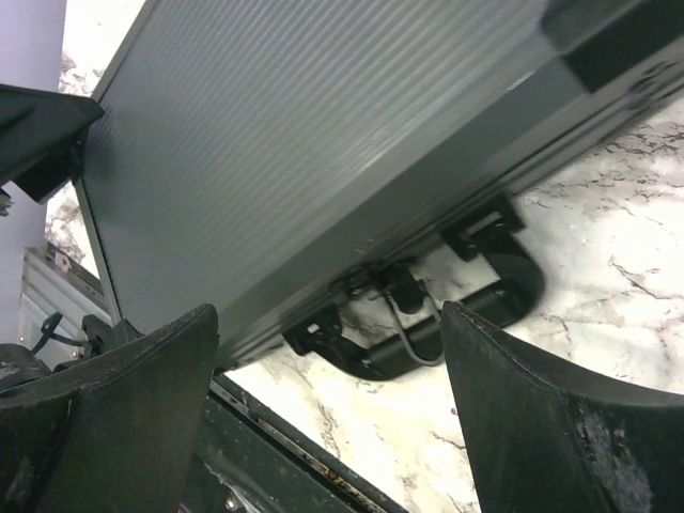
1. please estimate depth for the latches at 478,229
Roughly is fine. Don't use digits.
two hundred six millimetres
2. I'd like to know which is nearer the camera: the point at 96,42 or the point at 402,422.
the point at 402,422
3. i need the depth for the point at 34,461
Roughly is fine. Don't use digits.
sixty-two millimetres
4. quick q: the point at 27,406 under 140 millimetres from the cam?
yes
